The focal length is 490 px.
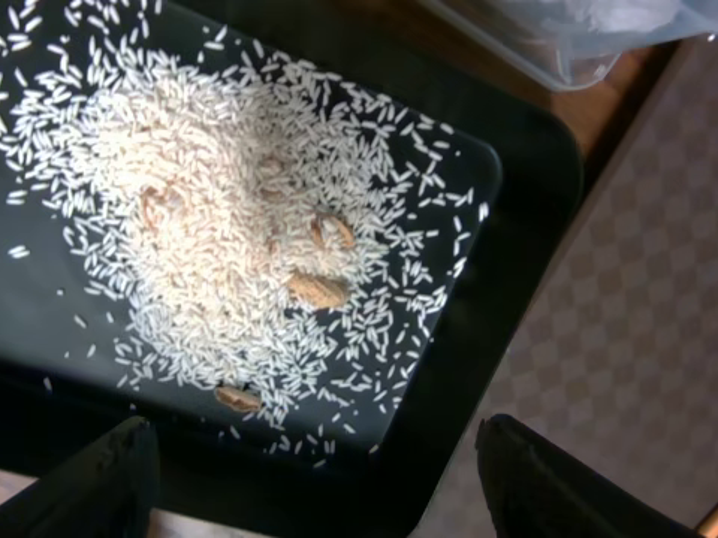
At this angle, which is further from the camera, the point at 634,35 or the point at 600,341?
the point at 600,341

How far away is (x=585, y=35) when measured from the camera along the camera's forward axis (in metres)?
0.18

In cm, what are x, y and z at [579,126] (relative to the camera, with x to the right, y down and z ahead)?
(9.4, -6.1, 21.6)

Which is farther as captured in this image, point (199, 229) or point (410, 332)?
point (410, 332)

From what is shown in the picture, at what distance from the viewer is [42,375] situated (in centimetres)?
19.1

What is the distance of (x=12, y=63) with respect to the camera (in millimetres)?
163

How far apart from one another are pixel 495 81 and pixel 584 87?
3.9 centimetres

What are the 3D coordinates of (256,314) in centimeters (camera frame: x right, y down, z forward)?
(-4.4, 1.9, 20.3)

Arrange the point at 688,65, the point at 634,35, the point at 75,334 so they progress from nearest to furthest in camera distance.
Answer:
the point at 634,35 < the point at 75,334 < the point at 688,65

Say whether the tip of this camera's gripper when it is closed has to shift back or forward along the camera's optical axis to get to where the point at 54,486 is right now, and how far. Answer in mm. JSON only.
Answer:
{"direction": "back", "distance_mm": 31}

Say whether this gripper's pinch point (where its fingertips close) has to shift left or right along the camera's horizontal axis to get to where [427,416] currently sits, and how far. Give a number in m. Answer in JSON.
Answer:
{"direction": "right", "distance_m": 0.039}

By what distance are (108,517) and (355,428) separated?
0.523 ft

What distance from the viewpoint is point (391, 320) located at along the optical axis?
0.22 meters

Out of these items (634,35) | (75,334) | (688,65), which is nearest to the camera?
(634,35)

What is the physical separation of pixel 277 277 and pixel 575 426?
0.17 metres

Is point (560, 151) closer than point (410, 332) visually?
Yes

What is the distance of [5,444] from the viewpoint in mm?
165

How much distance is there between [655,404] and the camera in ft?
0.85

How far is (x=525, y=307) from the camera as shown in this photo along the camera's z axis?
18.7 cm

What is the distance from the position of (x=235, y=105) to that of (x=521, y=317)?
135 mm

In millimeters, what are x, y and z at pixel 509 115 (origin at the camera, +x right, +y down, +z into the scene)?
(55, -56, 184)

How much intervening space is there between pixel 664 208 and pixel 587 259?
0.138ft

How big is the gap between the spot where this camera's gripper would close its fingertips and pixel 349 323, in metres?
0.12

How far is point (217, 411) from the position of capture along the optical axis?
212 mm

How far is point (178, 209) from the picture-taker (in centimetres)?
18.5

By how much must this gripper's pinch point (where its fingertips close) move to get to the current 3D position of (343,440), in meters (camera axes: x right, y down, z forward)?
(0.002, 0.047, 0.134)

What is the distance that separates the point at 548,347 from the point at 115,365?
19.6 cm
